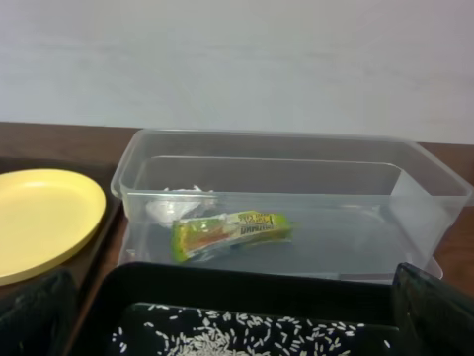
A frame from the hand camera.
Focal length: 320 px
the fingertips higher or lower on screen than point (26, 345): Higher.
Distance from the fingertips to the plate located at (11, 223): 35.3 centimetres.
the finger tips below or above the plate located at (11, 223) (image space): Below.
